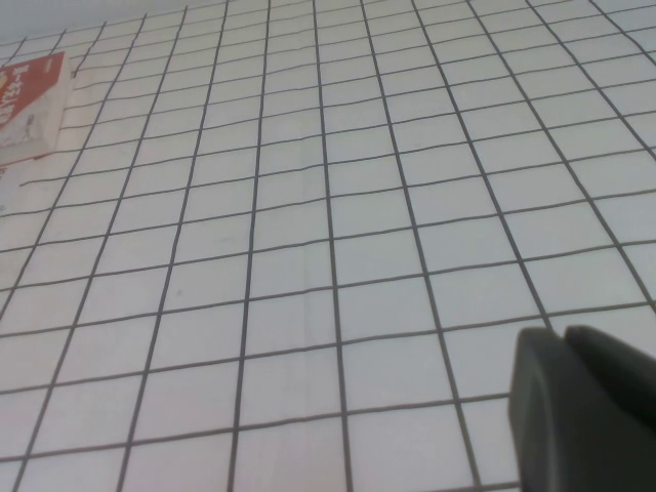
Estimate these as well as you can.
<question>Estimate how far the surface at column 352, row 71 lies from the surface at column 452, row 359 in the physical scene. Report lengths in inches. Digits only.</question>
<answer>11.9</answer>
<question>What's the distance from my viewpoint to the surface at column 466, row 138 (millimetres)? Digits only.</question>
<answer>407</answer>
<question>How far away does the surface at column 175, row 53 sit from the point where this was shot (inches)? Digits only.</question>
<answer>23.5</answer>
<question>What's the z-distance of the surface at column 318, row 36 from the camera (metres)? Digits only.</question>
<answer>0.567</answer>
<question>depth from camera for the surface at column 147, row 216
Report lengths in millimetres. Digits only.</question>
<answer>405</answer>
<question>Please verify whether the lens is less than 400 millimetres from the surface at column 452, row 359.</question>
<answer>yes</answer>
